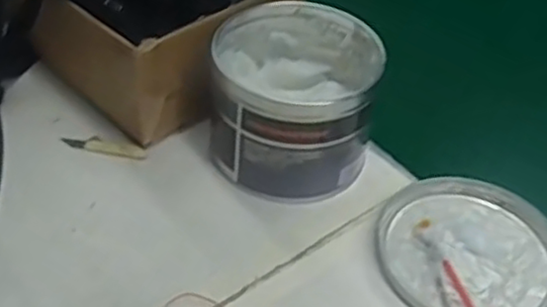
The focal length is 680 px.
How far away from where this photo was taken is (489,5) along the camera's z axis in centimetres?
91.2

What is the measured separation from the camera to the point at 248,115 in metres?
0.488

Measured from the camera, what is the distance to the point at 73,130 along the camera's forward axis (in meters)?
0.572

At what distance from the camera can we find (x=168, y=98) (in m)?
0.539

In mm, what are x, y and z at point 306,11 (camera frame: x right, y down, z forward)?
(27, -116, 555)

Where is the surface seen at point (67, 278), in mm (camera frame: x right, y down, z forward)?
(-143, 87, 469)

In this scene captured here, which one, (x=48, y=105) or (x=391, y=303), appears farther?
(x=48, y=105)

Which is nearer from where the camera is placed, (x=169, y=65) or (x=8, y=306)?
(x=8, y=306)

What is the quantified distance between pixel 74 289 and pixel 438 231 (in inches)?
10.45

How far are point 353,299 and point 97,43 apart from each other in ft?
0.894

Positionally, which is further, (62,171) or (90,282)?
(62,171)

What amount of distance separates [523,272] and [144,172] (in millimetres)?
290

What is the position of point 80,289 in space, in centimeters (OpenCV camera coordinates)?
(-13.3, 9.3, 46.6)

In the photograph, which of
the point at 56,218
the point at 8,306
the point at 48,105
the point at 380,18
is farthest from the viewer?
the point at 380,18

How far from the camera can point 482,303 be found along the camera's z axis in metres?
0.484

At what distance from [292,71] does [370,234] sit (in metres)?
0.157

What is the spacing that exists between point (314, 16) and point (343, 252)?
0.193m

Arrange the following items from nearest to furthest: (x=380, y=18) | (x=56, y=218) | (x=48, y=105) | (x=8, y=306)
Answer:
(x=8, y=306), (x=56, y=218), (x=48, y=105), (x=380, y=18)

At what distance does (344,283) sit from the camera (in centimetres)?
48.3

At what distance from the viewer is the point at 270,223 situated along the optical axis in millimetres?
518

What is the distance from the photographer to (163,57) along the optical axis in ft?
1.662

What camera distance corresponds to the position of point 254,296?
47.3 centimetres

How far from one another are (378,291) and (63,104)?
0.314 m
